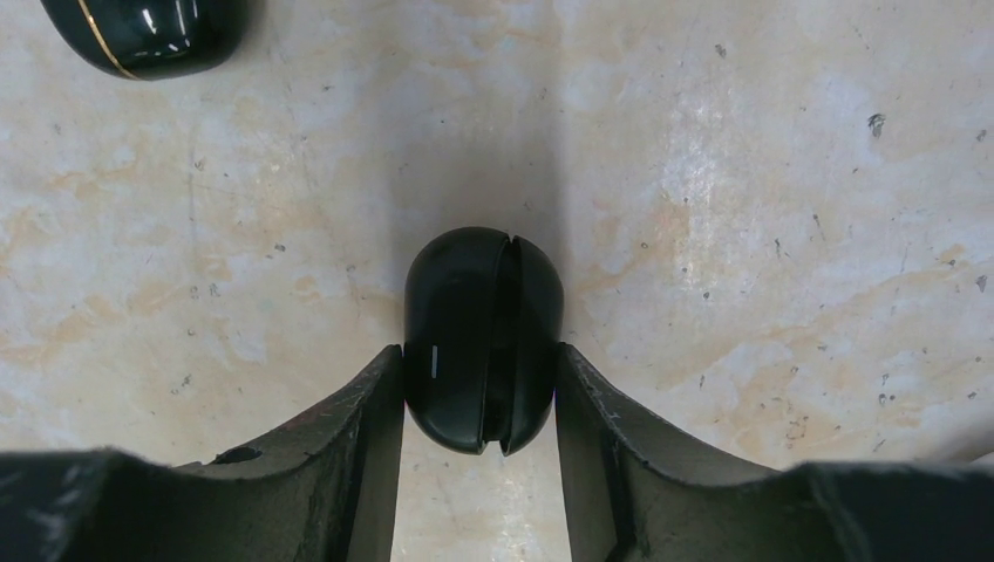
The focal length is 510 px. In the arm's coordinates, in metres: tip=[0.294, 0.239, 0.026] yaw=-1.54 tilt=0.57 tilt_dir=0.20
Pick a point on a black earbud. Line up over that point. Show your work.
Black earbud: pixel (484, 287)
Spot straight below the gripper: (483, 354)
Gap right in the image ≈ 0.003 m
Gap up in the image ≈ 0.026 m
Image right, in the arm's axes = (cos(yaw), sin(yaw)) = (cos(-1.54), sin(-1.54)) = (0.031, -1.000)
Image up, in the arm's axes = (-sin(yaw), cos(yaw)) = (1.000, 0.031)
Move = gap right * image right + gap up * image up = 0.003 * (0.031, -1.000) + 0.026 * (1.000, 0.031) = (0.026, -0.002) m
Target = tip + move = (0.294, 0.239) + (0.026, -0.002) = (0.320, 0.237) m
Distance to move = sqrt(0.026^2 + (-0.002)^2) = 0.026 m
Lined up before moving (within 0.02 m)? 0.026 >= 0.02, so no
